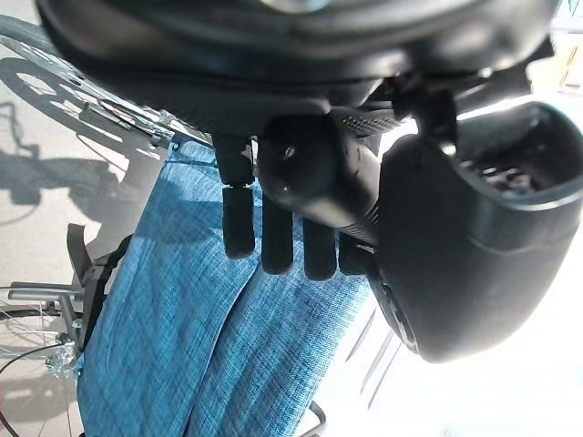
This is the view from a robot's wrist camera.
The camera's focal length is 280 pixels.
Which is further off, the surface at [184, 113] or the surface at [69, 184]?

I'd go with the surface at [69, 184].

Which is further off, the surface at [277, 269] or the surface at [149, 273]?

I'd go with the surface at [149, 273].

Which is further off, the surface at [77, 40] or the surface at [379, 291]?

I'd go with the surface at [379, 291].

Along the viewing direction, how far away is the surface at [247, 124] (m)? No need to be exact.

I'd say 0.07 metres.

From the surface at [149, 273], how far is the surface at [77, 40] (m)? No need to be exact.

My estimate is 0.38 metres.

If you stretched a string from the surface at [379, 291] straight to the surface at [277, 269], how long would it be (m)? No need to be exact.

About 0.05 metres.

